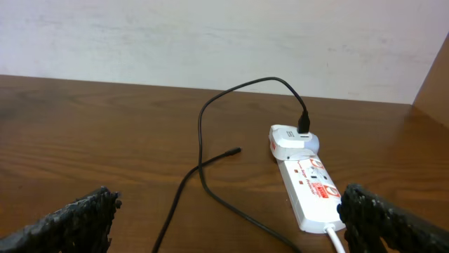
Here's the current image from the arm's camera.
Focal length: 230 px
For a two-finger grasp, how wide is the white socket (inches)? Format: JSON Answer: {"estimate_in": 2.4}
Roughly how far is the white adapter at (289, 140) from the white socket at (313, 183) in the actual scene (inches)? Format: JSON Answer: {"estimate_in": 2.8}
